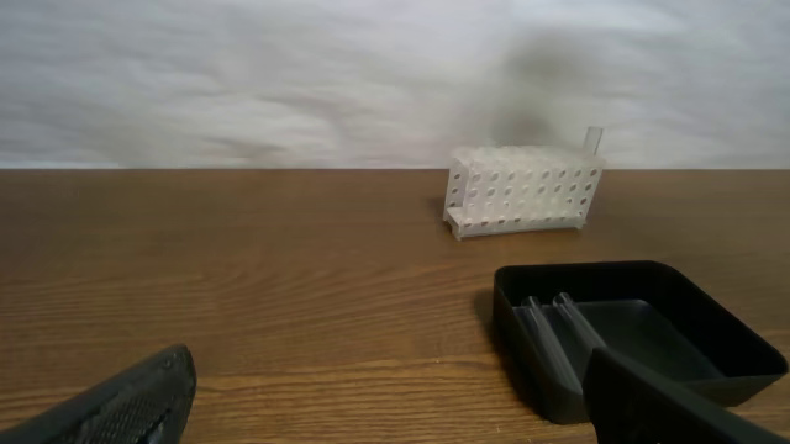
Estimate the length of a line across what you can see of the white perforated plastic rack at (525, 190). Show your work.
True size: about 18.7 cm
Opposite edges: (447, 189), (600, 177)
Apparent size = sqrt((600 - 447)^2 + (189 - 177)^2) = 153 px
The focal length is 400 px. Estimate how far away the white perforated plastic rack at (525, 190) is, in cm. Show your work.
Distance from the camera = focal length * true size / apparent size = 400 * 18.7 / 153 = 48.9 cm
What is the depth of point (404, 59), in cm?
56.8
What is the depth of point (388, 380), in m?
0.299
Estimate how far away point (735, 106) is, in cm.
68.1
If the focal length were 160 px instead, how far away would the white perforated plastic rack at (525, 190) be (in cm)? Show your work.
Distance from the camera = focal length * true size / apparent size = 160 * 18.7 / 153 = 19.6 cm
